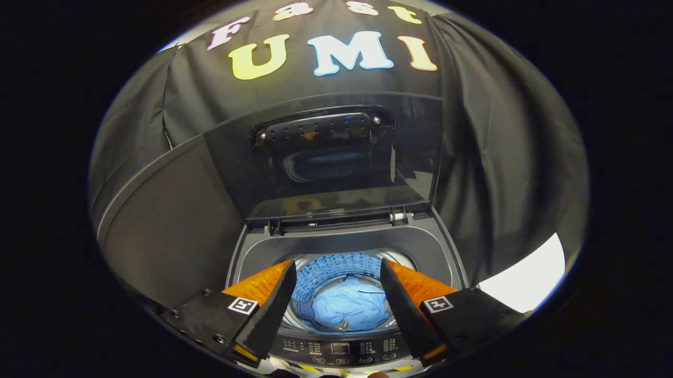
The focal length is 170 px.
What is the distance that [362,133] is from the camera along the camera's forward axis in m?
0.212

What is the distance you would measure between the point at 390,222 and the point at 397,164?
0.118 m

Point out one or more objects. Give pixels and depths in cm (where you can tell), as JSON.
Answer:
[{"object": "blue clothes", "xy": [349, 310]}, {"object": "washing machine", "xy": [346, 252]}, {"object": "raised lid", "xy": [336, 157], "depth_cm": 23.9}]

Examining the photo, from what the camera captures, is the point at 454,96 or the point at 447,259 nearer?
the point at 447,259

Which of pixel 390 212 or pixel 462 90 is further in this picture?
pixel 462 90

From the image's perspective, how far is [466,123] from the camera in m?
0.573

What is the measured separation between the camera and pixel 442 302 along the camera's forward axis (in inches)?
2.38

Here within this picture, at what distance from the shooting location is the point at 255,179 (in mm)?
259

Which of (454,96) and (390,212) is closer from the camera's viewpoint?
(390,212)

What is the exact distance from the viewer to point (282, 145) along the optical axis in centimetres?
22.0

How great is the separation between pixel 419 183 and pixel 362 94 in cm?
18.9

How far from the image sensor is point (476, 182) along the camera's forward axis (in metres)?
0.640

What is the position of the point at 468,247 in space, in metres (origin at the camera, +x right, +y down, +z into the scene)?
(0.696, 0.320, 0.717)

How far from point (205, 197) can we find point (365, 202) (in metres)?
0.282

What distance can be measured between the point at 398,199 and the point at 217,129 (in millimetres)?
332

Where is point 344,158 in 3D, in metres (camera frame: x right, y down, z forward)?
(0.004, -0.061, 0.240)

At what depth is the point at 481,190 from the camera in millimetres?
608

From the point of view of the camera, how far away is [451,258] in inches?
8.71
